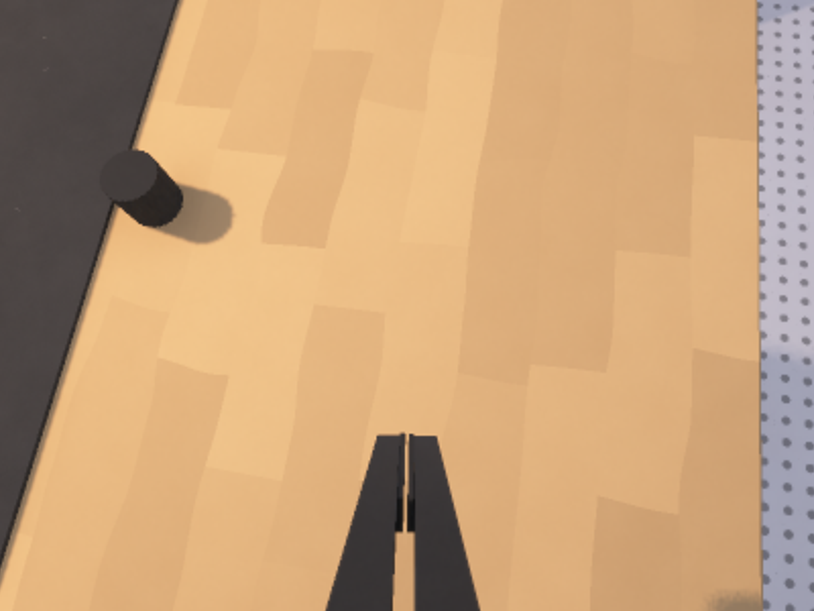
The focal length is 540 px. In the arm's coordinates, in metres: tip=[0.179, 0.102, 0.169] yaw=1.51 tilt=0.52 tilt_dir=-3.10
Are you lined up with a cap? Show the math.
Cap: at (141, 188)
Spot straight below the gripper: (420, 461)
Error right in the image ≈ -0.133 m
Error up in the image ≈ 0.123 m
Image right, in the arm's axes = (cos(yaw), sin(yaw)) = (cos(1.51), sin(1.51)) = (0.061, 0.998)
Image up, in the arm's axes = (-sin(yaw), cos(yaw)) = (-0.998, 0.061)
Move = error right × image right + error up × image up = -0.133 × (0.061, 0.998) + 0.123 × (-0.998, 0.061) = (-0.131, -0.125) m
Goal = tip + move = (0.179, 0.102) + (-0.131, -0.125) = (0.048, -0.023) m
Distance to move = √((-0.131)² + (-0.125)²) = 0.181 m
Lined up (within 0.02 m)? 0.181 ≥ 0.02, so no
